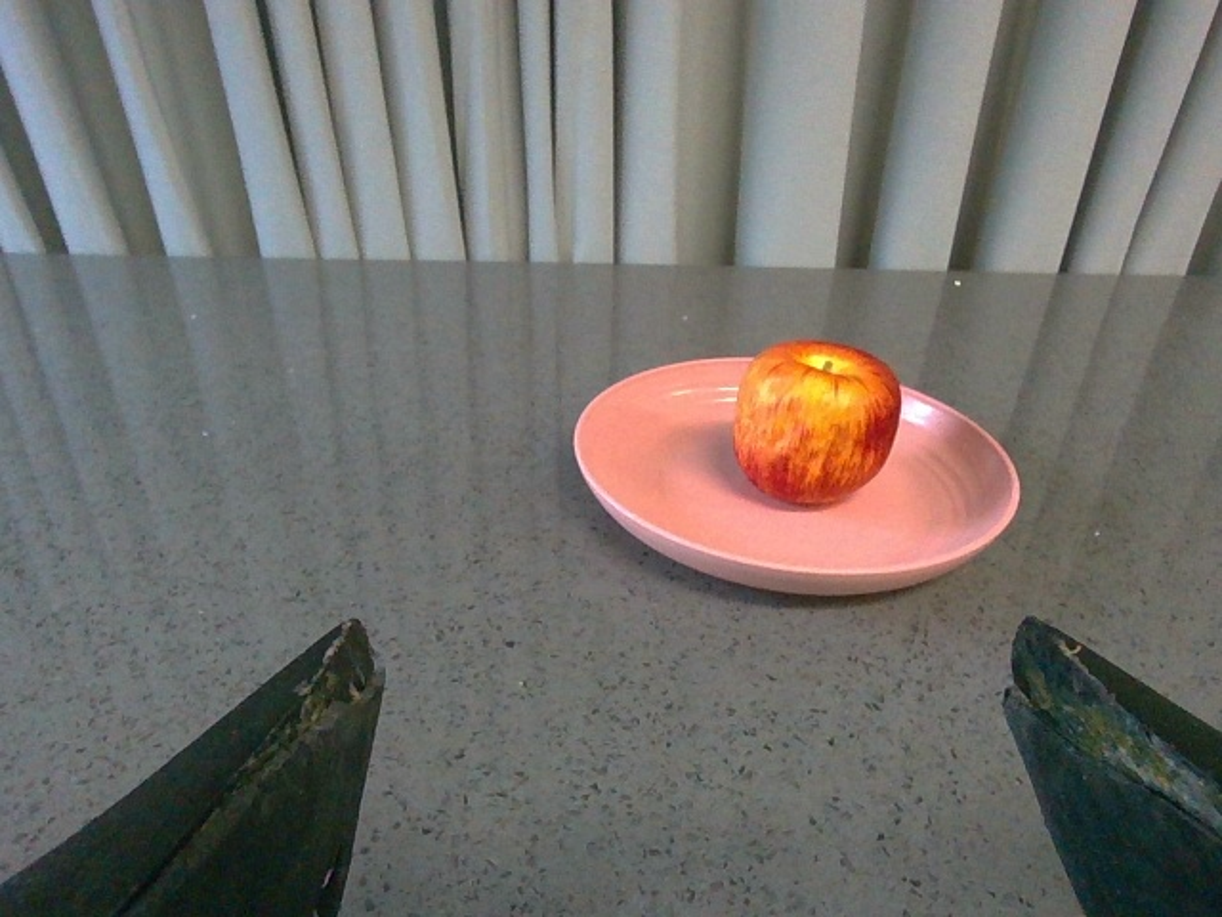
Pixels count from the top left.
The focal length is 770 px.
Operator: Hey, how wide's the apple?
[A] 65 mm
[B] 135 mm
[C] 280 mm
[D] 32 mm
Robot: A
Operator: Depth reading at the apple?
[A] 646 mm
[B] 1390 mm
[C] 300 mm
Robot: C
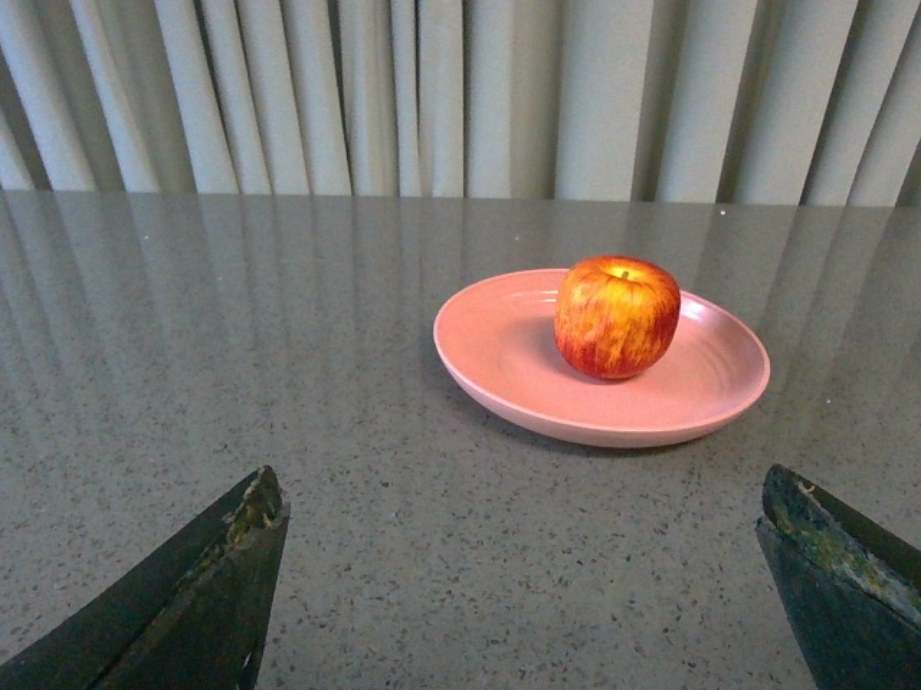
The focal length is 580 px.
Operator: Depth reading at the apple?
[A] 518 mm
[B] 299 mm
Robot: B
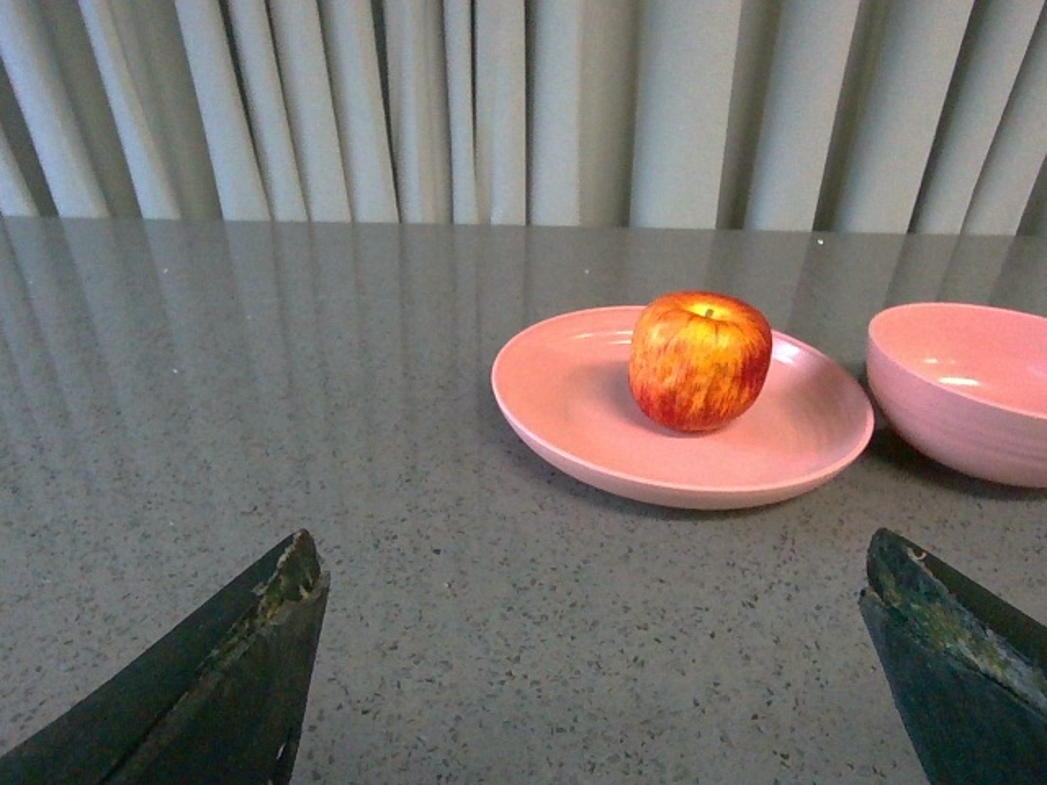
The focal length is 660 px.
Operator: Depth reading at the apple?
[A] 79 mm
[B] 153 mm
[C] 300 mm
Robot: C
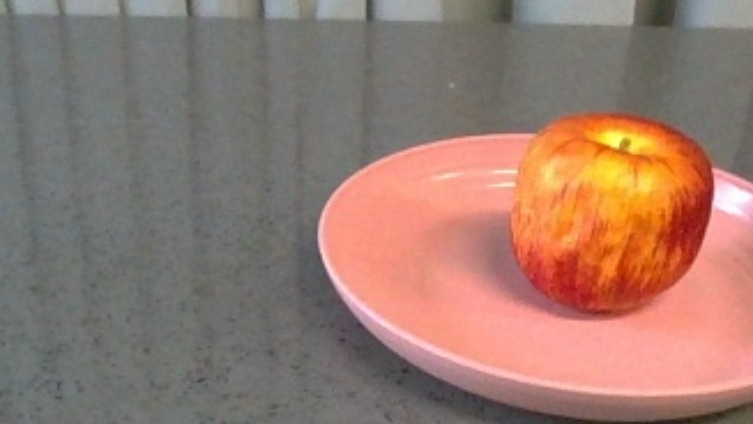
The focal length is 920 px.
Operator: Depth reading at the plate?
[A] 141 mm
[B] 384 mm
[C] 233 mm
[D] 85 mm
Robot: B
